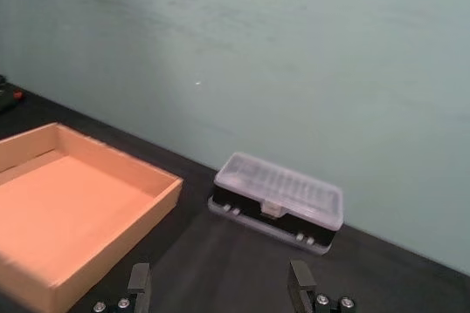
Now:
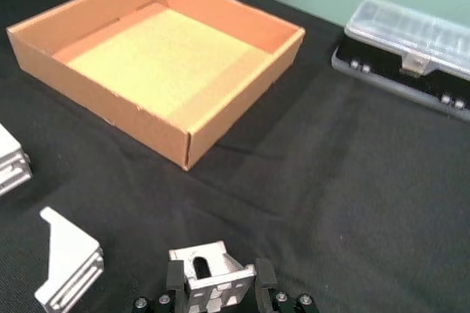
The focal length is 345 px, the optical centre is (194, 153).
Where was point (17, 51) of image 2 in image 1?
out of view
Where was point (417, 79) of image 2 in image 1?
[276, 221]
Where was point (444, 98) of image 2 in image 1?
[298, 236]
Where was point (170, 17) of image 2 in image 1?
[67, 164]
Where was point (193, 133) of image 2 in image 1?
[55, 289]
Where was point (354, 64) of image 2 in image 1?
[226, 207]
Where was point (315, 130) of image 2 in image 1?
[188, 272]
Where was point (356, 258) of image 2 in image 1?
out of view
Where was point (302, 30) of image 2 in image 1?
[179, 180]
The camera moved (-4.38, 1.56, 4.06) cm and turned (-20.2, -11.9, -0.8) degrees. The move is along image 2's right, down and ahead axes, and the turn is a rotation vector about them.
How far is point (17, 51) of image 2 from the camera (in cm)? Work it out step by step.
Match in image 1: out of view, so can't triangulate
Estimated depth ~ 31.2 cm
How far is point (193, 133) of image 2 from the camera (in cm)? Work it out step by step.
Match in image 1: (55, 289)
Lens distortion: small
Corrected for the turn = (55, 289) rotated by (20.2, 11.9, 0.8) degrees = (139, 156)
Parallax in x = 139 - 193 = -54 px
Pixels from centre = 139 - 194 = -55 px
Depth = (focal length * move right - pixels from centre * move ahead) / parallax = (345 * (-4.38) - (-55) * 4.06) / (-54) = (-1511.1 - (-223.3)) / (-54) = -1287.8 / (-54) = 23.8 cm
